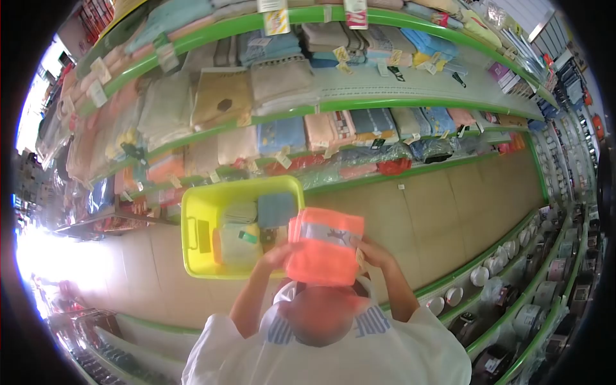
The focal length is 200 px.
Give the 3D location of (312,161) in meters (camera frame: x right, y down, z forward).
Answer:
(-0.009, -0.142, 1.051)

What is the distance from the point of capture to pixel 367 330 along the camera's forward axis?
242 mm

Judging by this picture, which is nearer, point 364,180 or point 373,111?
point 373,111

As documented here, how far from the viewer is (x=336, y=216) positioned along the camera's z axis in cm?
50.4

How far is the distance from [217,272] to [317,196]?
924 mm

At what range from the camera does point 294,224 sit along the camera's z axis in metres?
0.523

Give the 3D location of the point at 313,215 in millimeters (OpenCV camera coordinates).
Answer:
(0, 72, 506)

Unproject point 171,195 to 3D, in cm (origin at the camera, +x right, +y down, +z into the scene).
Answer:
(-90.8, 5.1, 101.7)

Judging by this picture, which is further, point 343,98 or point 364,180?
point 364,180

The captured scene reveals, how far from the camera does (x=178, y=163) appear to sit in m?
0.738

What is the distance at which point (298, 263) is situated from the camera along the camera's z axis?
458 millimetres

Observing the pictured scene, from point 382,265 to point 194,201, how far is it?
80.0cm

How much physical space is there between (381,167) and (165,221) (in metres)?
1.836

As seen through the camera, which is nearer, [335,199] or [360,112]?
[360,112]

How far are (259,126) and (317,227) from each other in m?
0.507

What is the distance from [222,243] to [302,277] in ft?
1.712

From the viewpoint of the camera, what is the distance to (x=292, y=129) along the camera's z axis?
752 mm

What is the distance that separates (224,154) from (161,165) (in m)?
0.325

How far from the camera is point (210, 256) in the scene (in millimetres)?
858

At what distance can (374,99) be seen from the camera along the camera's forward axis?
1.899 feet

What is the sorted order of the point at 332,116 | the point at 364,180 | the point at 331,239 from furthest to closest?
the point at 364,180 > the point at 332,116 > the point at 331,239

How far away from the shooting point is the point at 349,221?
51.0 centimetres

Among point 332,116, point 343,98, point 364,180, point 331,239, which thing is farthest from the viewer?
point 364,180
